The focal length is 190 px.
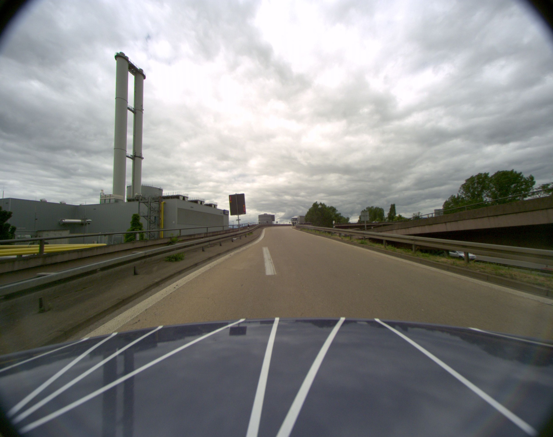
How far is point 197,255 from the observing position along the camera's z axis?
8745 millimetres

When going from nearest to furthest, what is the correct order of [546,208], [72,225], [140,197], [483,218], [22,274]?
[22,274], [546,208], [483,218], [140,197], [72,225]

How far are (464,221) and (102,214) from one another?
8932 cm

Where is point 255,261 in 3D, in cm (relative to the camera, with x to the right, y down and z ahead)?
(-90, 166, 798)

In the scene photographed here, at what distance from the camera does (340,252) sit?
10.1m

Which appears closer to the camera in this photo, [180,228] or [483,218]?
[483,218]

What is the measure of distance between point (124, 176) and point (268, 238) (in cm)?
8793

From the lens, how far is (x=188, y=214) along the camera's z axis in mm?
65365

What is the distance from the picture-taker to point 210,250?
10.2 meters

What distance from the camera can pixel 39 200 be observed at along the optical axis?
58799 millimetres

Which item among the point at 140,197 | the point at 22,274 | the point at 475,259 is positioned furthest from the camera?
the point at 140,197

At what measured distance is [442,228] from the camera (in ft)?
47.1

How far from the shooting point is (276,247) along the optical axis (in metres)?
12.1

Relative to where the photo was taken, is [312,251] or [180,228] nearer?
[312,251]

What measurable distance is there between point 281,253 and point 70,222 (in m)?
87.9

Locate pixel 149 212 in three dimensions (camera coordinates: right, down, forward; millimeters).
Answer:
(-36791, -2321, 55739)

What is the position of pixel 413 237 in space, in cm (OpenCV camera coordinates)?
(1528, 189, 2188)

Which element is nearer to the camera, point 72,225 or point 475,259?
point 475,259

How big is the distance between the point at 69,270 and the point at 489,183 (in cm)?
9873

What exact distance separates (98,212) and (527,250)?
3720 inches

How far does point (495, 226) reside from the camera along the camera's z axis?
10691mm

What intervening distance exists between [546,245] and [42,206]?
101 metres

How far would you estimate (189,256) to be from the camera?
833 cm
